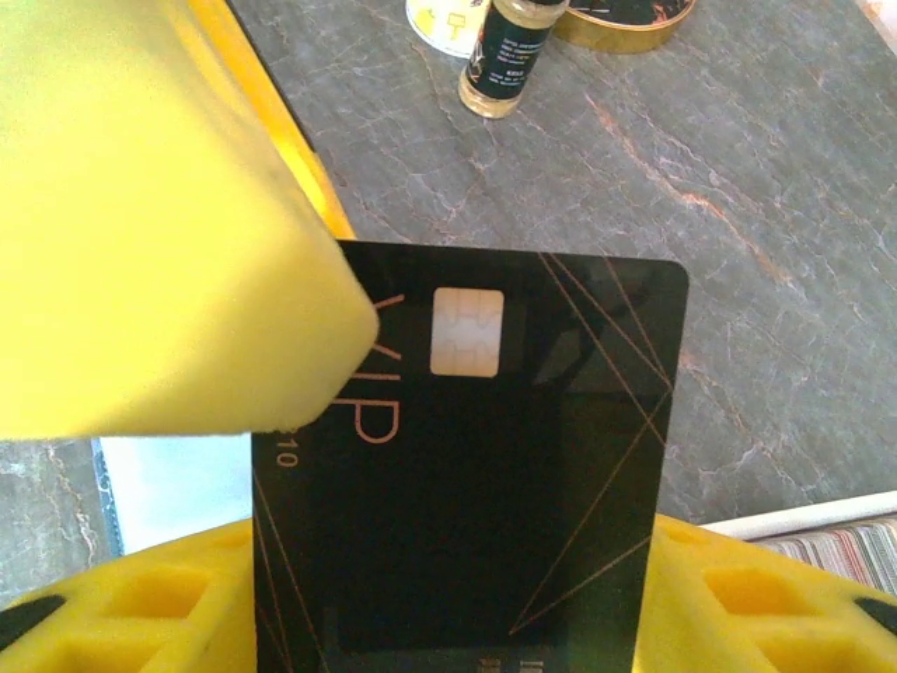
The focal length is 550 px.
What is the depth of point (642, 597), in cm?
7.9
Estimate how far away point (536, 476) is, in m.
0.073
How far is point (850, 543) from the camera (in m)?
0.220
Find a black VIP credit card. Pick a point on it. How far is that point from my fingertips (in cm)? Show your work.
Where the fingertips would meet: at (456, 538), depth ≈ 9.3 cm
Black VIP credit card: at (453, 525), depth ≈ 7.3 cm
Forward = object depth − fingertip depth = 7.3 − 9.3 = -2.0 cm
Right of the fingertips ≈ 0.0 cm
Down from the fingertips ≈ -0.9 cm
Distance = √(forward² + right² + down²) = √((-2.0)² + 0.0² + (-0.9)²) = 2.2 cm
